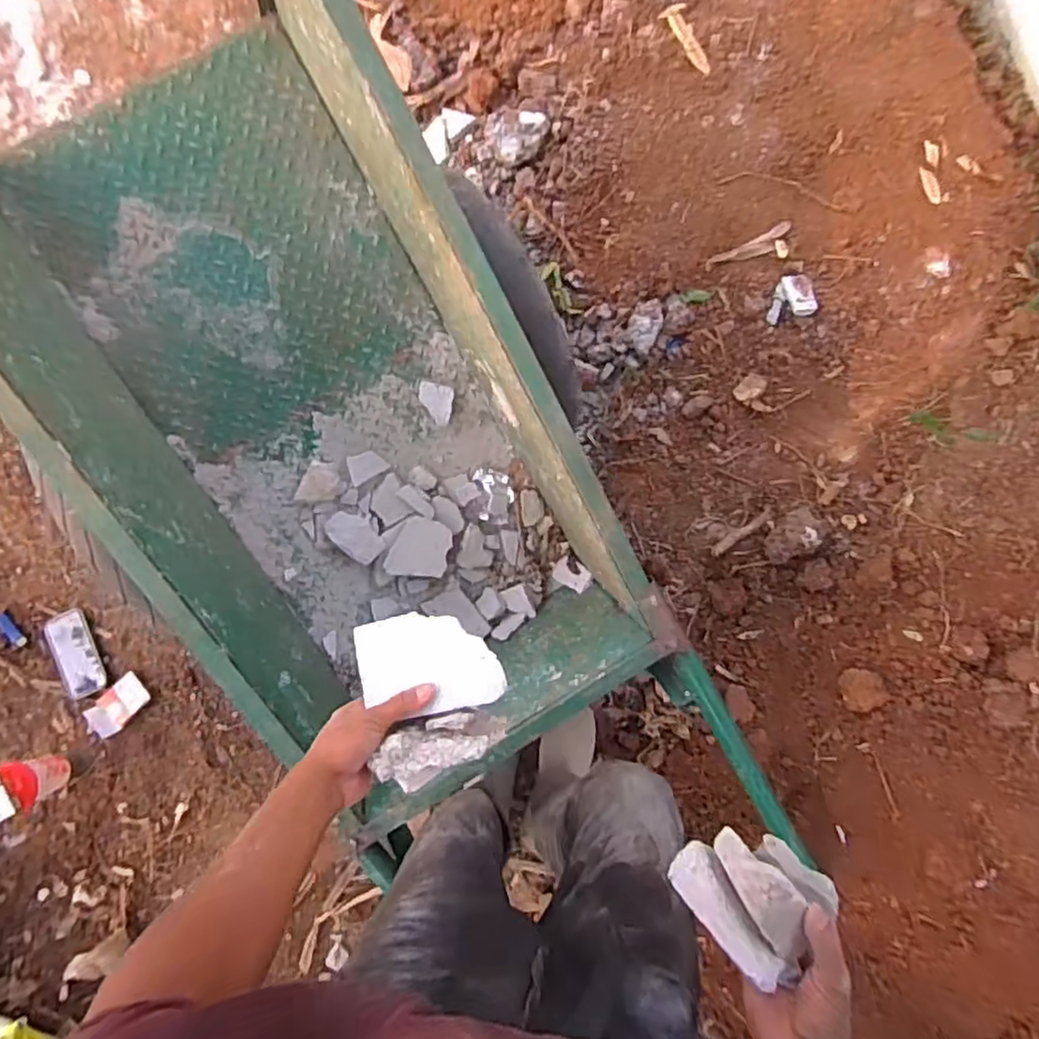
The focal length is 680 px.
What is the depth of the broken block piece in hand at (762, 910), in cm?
57.8
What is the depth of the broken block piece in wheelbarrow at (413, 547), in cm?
117.9
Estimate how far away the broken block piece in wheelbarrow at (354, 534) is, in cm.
116.2
